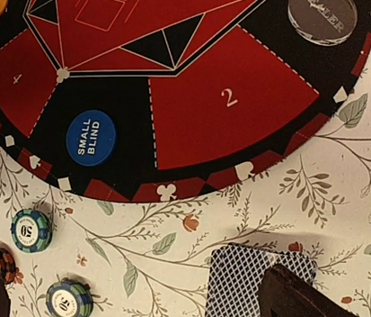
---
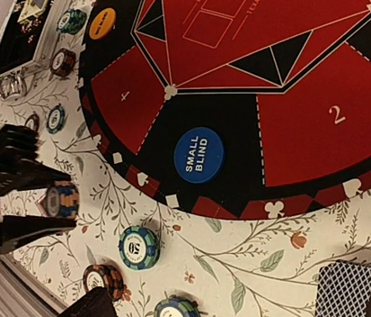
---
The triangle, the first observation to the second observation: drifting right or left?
right
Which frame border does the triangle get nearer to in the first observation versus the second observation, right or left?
left
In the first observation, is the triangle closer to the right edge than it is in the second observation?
no
